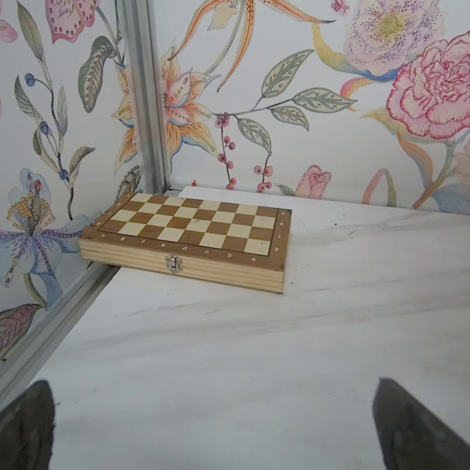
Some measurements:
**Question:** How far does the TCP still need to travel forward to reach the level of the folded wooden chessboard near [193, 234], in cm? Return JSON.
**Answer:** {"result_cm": 27.0}

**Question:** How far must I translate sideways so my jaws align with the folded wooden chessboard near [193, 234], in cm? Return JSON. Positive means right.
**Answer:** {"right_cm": -2.6}

